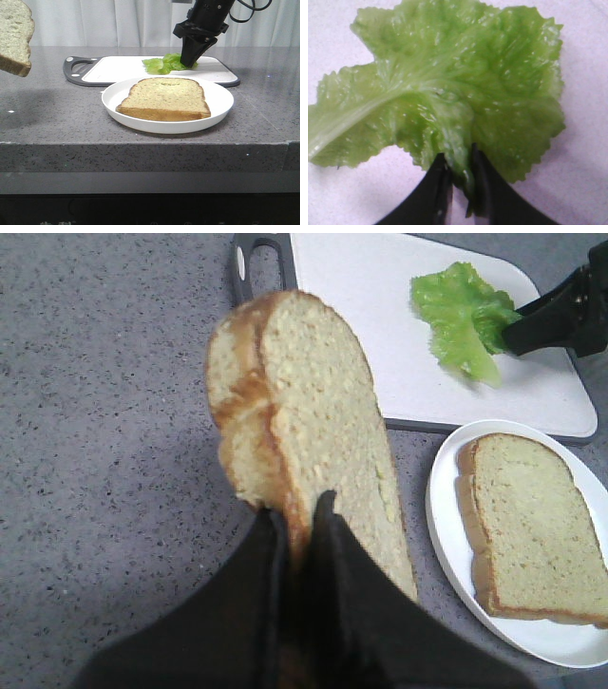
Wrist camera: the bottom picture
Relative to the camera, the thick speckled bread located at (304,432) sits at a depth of 12.7 centimetres.
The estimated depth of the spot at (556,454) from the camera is 38.7 centimetres.
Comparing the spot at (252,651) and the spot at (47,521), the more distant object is the spot at (47,521).
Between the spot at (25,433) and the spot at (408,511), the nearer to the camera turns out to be the spot at (25,433).
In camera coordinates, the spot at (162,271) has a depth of 36.4 centimetres.
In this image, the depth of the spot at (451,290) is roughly 45.9 centimetres.
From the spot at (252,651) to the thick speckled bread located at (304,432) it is 7.3 centimetres.
